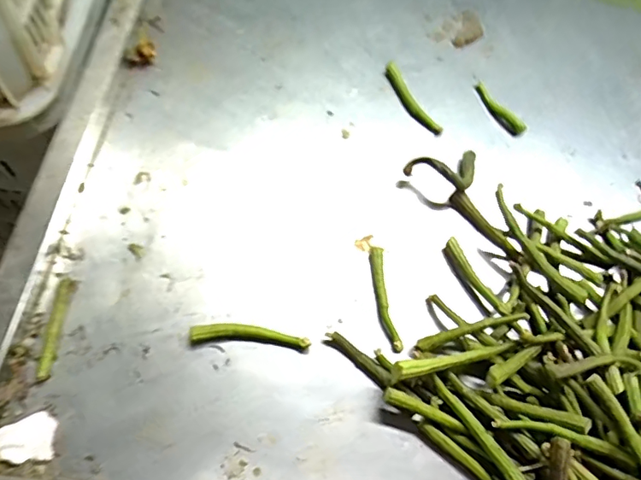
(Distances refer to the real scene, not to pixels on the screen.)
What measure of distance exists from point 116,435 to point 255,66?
26.9cm

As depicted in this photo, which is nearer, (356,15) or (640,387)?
(640,387)

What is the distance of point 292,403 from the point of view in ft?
0.92

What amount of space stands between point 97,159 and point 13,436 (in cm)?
17.2

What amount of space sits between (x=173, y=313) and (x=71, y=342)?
0.06 meters

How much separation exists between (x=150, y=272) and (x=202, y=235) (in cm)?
3.9

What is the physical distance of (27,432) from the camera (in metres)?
0.25

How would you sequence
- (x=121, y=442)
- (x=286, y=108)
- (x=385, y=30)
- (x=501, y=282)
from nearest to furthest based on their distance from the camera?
(x=121, y=442) < (x=501, y=282) < (x=286, y=108) < (x=385, y=30)

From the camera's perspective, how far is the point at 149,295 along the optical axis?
0.957 feet

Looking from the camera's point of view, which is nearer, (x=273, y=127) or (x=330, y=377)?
(x=330, y=377)

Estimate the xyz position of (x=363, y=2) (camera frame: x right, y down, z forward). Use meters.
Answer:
(0.037, -0.204, 0.430)

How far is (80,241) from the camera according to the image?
305 mm

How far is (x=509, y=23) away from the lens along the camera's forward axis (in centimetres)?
43.9

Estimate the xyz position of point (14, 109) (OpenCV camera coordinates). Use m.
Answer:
(-0.254, -0.108, 0.416)

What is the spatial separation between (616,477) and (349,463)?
0.454ft

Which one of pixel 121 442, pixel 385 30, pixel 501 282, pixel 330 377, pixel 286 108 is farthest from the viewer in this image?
pixel 385 30

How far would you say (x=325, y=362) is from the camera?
29.1cm

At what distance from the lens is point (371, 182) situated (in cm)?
36.0

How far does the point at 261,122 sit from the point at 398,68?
0.12 metres

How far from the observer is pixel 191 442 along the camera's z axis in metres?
0.26

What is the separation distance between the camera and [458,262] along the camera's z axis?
0.32 meters

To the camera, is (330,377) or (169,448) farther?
(330,377)

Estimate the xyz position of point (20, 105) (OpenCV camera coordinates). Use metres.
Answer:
(-0.250, -0.112, 0.418)
